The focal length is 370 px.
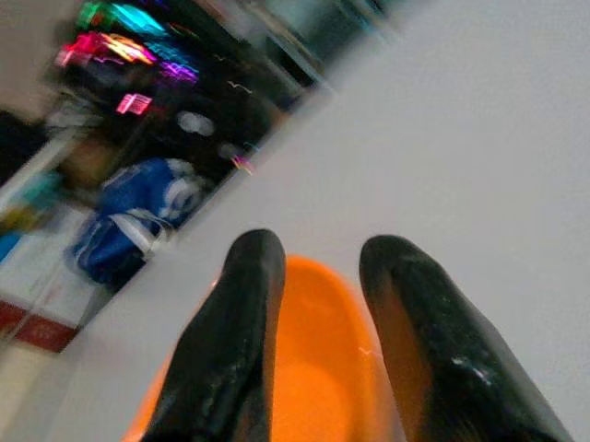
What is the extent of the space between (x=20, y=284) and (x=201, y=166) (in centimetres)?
48.2

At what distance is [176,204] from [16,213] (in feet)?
1.433

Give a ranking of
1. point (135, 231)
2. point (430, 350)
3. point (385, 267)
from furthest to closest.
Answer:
point (135, 231) → point (385, 267) → point (430, 350)

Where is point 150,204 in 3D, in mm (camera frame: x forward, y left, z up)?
(784, 303, 23)

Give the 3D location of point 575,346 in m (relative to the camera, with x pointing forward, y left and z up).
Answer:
(0.135, -0.101, -0.047)

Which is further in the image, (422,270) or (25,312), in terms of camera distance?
(25,312)

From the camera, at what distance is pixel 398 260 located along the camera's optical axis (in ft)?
0.266

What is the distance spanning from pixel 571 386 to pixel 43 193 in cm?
110.2

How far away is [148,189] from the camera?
2.636 ft

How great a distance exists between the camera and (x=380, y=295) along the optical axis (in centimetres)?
8.6

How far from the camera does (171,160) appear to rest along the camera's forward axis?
85.4 cm

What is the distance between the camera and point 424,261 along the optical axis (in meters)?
0.079

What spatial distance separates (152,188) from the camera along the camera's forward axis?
0.808 meters

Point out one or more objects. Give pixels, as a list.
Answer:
- bowl (323, 369)

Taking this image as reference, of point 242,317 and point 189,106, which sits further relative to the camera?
point 189,106

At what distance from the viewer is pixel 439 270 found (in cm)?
7.6

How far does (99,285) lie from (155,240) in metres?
0.353

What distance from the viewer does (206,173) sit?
34.26 inches
